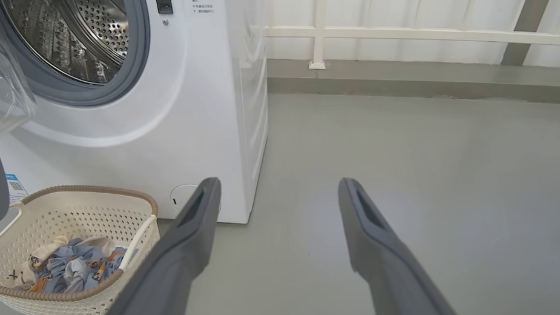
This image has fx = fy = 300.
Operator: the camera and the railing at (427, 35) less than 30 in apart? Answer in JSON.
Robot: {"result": false}
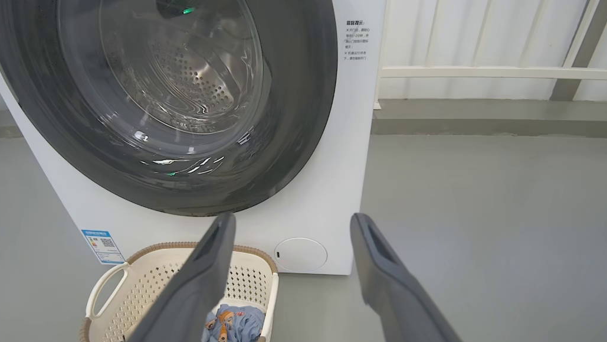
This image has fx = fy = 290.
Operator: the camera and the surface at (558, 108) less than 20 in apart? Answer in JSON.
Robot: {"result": false}
